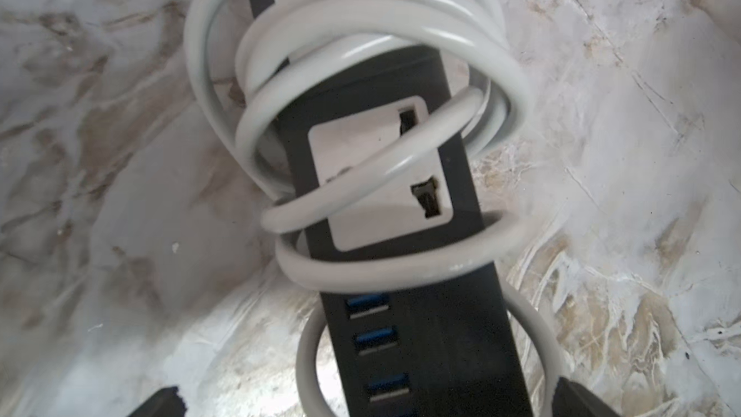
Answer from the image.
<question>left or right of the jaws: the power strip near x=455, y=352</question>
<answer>right</answer>
